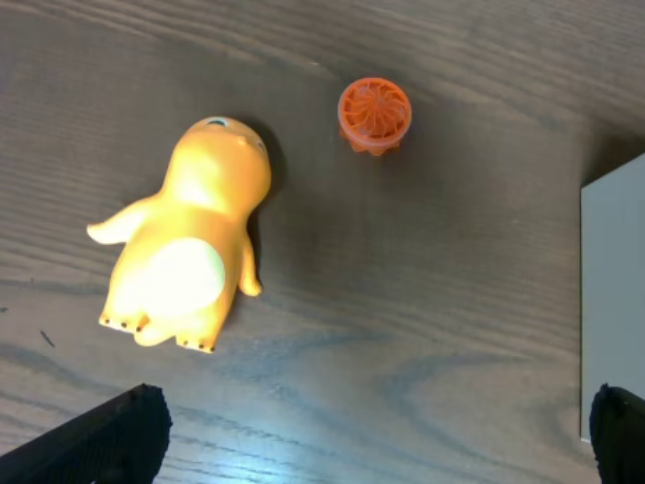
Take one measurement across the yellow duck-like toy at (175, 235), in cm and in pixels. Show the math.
Actual span ≈ 11.6 cm
Edge pixels: (167, 338), (185, 133)
Span in pixels = √((185 - 167)² + (338 - 133)²) = 206 px
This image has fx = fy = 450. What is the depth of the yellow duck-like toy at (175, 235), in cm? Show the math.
Depth = focal length × actual span / span in pixels = 450 × 11.6 / 206 = 25.3 cm
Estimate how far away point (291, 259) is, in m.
0.312
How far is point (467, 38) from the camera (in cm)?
36.1
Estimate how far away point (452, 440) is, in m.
0.305
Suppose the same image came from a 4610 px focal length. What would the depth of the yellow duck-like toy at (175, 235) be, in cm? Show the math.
Depth = focal length × actual span / span in pixels = 4610 × 11.6 / 206 = 259.6 cm
